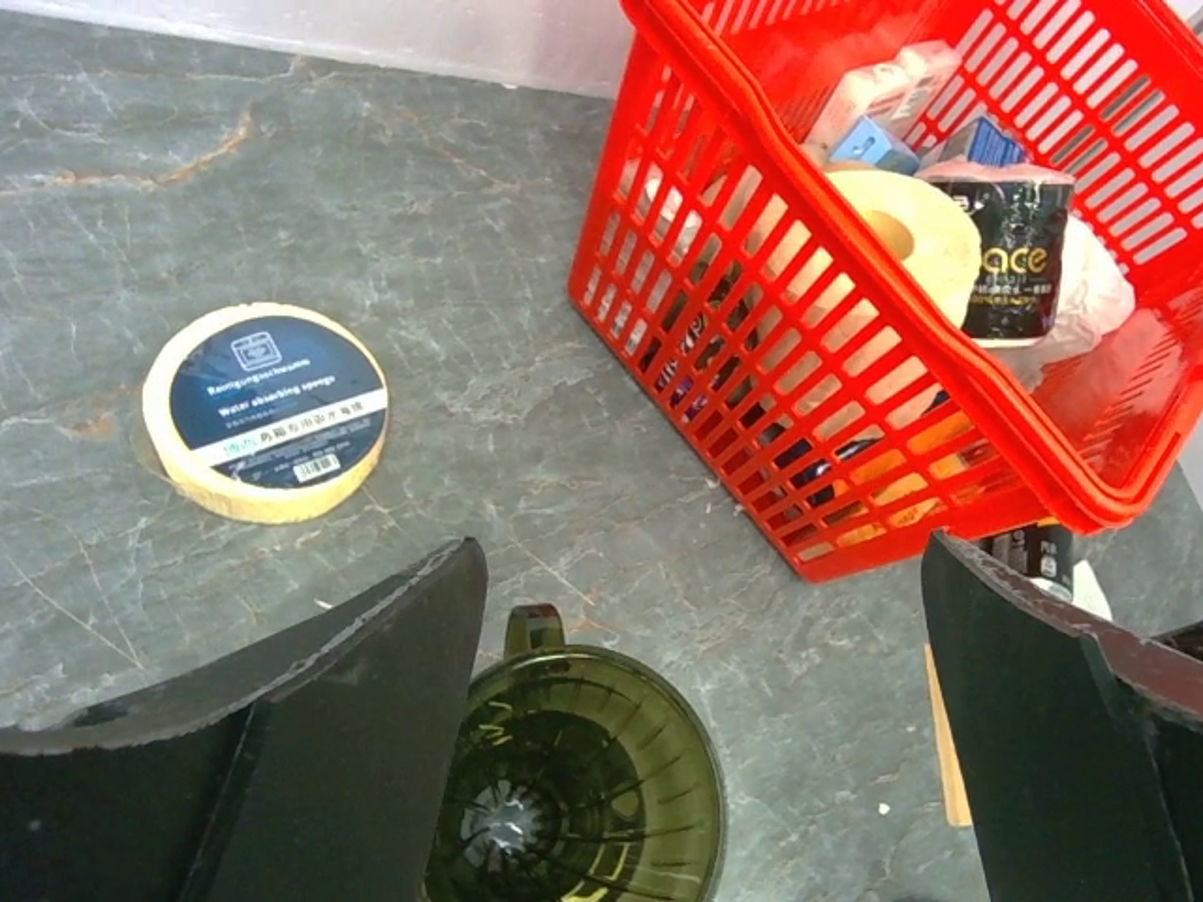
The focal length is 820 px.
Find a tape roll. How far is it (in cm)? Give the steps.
Location: (265, 399)
Edges: (265, 303), (265, 523)
Span in the image = 523 − 303 = 220 px
True span ≈ 11.2 cm
Distance = focal length × true span ÷ span in the image = 820 × 11.2 ÷ 220 = 41.7 cm
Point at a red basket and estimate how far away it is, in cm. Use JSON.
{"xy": [1091, 74], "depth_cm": 62.3}
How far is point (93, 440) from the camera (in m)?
0.386
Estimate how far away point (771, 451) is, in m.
0.466
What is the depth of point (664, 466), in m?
0.523
